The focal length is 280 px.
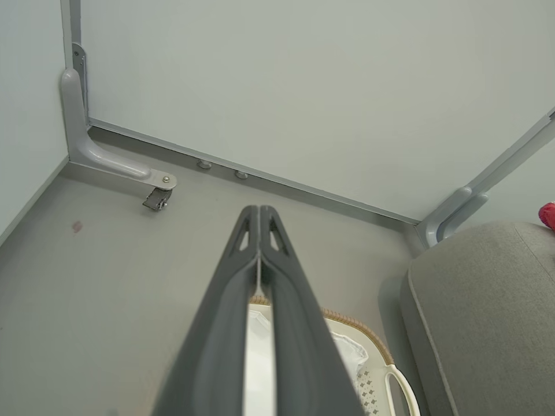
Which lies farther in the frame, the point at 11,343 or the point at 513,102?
the point at 513,102

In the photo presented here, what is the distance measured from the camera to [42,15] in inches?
12.05

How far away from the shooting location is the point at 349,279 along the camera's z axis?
0.715m

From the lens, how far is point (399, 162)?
717 mm

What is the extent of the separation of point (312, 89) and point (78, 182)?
53.3 cm

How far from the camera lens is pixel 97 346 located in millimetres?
404

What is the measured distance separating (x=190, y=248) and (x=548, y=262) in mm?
609

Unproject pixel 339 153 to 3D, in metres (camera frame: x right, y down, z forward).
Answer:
(0.150, -0.131, 0.691)

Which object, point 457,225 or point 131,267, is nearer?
point 131,267

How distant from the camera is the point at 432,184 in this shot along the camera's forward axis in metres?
0.773

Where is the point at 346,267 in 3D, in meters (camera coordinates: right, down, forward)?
(0.175, 0.151, 0.736)

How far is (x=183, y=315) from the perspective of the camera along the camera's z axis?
1.609ft

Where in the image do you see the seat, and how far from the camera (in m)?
(504, 323), 0.437 m

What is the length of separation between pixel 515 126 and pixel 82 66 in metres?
0.938

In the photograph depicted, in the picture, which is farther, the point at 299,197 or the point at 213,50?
the point at 299,197

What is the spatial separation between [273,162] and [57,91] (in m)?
0.458

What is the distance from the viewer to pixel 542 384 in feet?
1.229

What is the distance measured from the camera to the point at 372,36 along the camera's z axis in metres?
0.506
